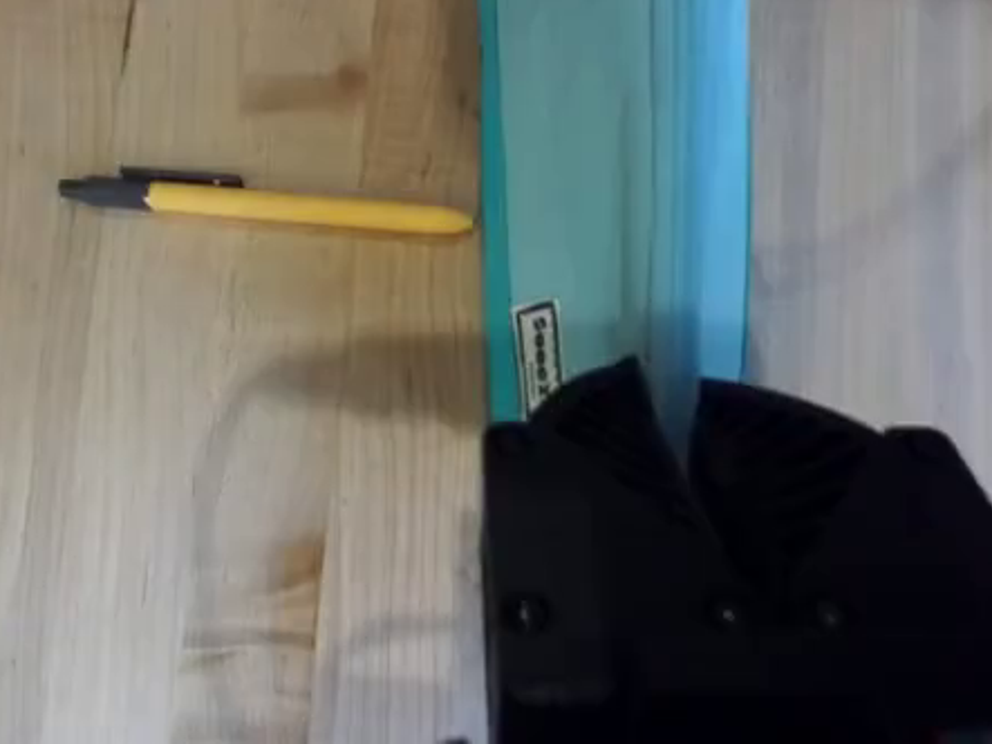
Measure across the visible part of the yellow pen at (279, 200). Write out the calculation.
True size ≈ 14.6 cm
Edge pixels: (61, 181), (470, 218)
Apparent size = sqrt((470 - 61)^2 + (218 - 181)^2) = 411 px
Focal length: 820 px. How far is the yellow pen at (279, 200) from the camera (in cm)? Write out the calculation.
Distance = focal length * true size / apparent size = 820 * 14.6 / 411 = 29.1 cm
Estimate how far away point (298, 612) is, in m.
0.277
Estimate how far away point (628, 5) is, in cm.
20.9
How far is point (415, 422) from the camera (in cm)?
28.2
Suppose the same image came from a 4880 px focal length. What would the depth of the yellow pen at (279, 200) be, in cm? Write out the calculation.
Distance = focal length * true size / apparent size = 4880 * 14.6 / 411 = 173.4 cm
